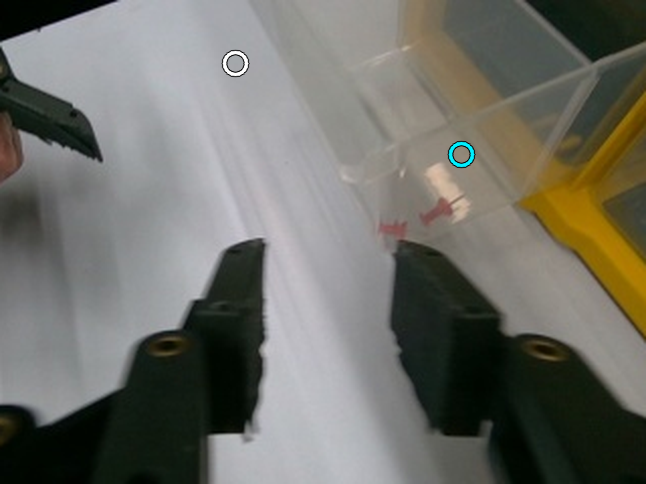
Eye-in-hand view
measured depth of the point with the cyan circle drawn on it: 14.8 centimetres
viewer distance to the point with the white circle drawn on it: 29.6 centimetres
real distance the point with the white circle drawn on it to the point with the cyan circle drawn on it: 20.4 centimetres
